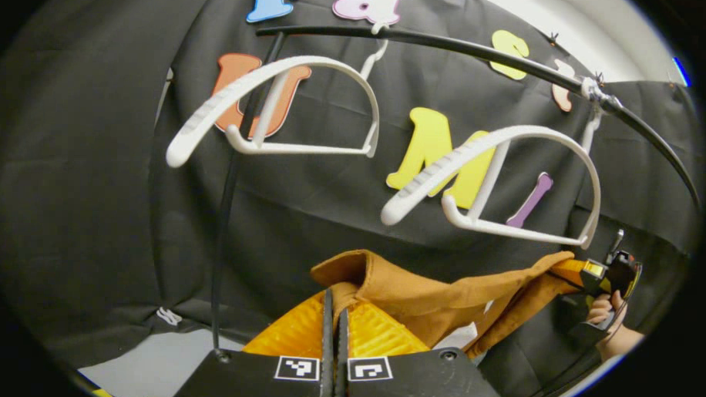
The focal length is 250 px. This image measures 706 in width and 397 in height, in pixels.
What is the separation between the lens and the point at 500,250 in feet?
2.483

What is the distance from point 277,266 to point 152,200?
0.484 metres

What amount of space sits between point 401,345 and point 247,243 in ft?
2.377

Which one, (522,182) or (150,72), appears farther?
(522,182)

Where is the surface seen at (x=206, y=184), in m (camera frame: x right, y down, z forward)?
(-0.443, -0.041, 0.648)

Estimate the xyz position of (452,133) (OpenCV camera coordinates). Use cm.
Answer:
(29.1, -20.8, 64.8)

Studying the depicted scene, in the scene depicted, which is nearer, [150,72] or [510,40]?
[150,72]

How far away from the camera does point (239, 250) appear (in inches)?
28.39

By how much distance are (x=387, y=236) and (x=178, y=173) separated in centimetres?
69.2

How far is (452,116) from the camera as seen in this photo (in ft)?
2.086

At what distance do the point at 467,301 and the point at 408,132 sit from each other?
1.859 feet

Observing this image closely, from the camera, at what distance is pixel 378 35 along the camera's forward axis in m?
0.204

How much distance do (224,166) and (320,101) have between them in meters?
0.346

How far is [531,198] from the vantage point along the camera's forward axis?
69.9 cm

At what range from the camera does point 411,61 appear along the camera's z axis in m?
0.592

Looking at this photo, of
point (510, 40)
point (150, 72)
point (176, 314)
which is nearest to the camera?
point (150, 72)

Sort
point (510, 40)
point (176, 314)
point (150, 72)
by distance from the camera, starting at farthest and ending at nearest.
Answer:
1. point (176, 314)
2. point (510, 40)
3. point (150, 72)

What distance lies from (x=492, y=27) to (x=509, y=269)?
103.7 cm

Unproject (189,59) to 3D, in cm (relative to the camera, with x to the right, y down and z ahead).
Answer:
(-50.3, -48.0, 50.9)

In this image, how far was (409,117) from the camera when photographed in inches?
24.84

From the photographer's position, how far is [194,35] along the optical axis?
0.481 m

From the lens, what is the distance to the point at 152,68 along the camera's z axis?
0.416m
